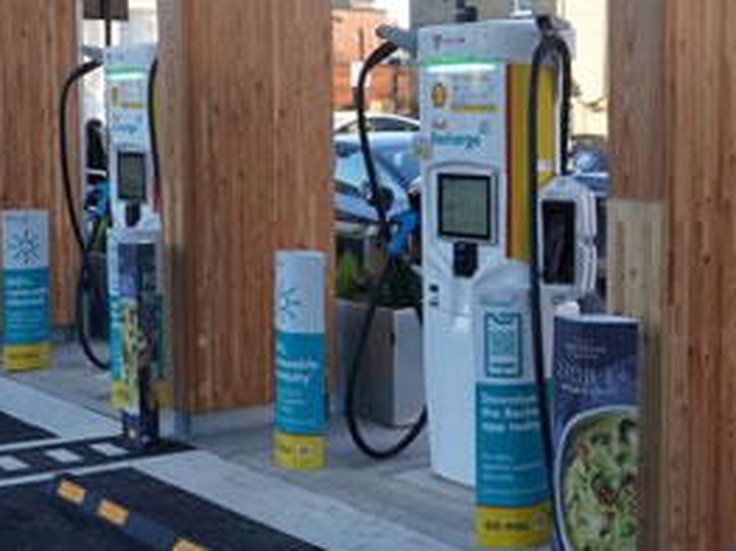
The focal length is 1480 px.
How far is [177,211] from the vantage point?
7702mm

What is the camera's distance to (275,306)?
7.38 meters

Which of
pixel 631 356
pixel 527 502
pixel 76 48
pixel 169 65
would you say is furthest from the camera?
pixel 76 48

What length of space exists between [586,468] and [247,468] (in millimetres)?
2823

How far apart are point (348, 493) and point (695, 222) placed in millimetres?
2432

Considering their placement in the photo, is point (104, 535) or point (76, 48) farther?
point (76, 48)

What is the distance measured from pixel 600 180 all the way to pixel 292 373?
18.3 feet

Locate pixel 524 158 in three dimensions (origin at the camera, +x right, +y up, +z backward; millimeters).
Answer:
(670, 504, -6302)

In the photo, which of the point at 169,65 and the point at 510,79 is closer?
the point at 510,79

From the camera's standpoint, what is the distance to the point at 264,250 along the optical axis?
7994 millimetres

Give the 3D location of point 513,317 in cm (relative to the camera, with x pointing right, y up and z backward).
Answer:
(58, -17, -590)

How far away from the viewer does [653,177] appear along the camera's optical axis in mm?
4777

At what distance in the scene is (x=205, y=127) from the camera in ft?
25.2

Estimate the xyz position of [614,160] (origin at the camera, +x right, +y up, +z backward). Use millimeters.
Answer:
(822, 385, -4893)

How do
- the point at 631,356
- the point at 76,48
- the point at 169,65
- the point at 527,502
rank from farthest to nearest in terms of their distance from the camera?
the point at 76,48, the point at 169,65, the point at 527,502, the point at 631,356

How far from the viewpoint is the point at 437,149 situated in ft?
21.6

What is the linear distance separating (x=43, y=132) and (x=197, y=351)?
3571mm

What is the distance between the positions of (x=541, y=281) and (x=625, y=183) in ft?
4.42

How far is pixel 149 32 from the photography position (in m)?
36.3

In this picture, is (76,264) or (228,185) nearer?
(228,185)

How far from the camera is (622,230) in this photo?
4871mm

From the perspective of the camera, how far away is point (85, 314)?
10003 mm

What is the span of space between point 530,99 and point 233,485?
229cm
